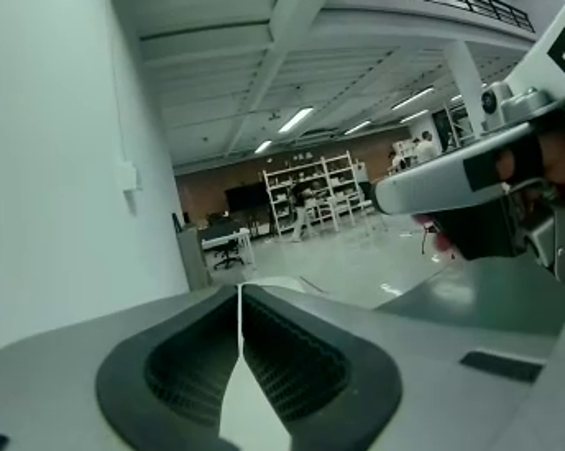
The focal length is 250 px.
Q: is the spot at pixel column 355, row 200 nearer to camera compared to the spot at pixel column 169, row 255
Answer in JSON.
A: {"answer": false}
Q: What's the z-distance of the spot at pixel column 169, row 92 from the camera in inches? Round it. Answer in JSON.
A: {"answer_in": 89}
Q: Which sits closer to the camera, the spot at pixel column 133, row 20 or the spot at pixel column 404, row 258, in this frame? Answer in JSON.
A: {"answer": "spot at pixel column 133, row 20"}
